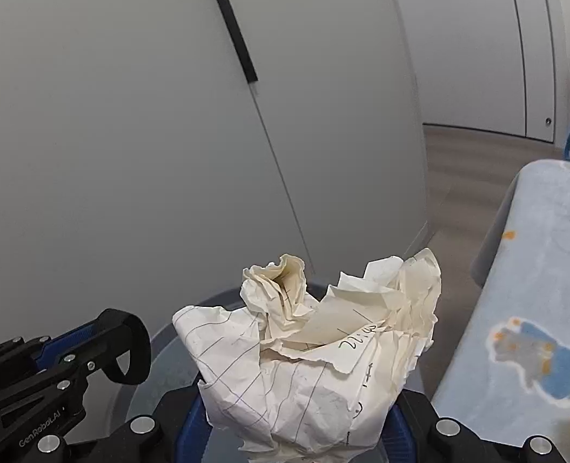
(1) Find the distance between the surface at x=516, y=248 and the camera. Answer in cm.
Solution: Somewhere near 26.8cm.
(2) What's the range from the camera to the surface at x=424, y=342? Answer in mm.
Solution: 95mm or so.
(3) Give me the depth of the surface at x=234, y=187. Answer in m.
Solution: About 0.443m.
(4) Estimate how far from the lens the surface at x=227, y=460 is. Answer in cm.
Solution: Its depth is about 35.4cm.
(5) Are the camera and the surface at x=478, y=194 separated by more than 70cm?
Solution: Yes
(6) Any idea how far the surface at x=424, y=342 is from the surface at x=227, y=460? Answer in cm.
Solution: Roughly 38.7cm in a straight line.
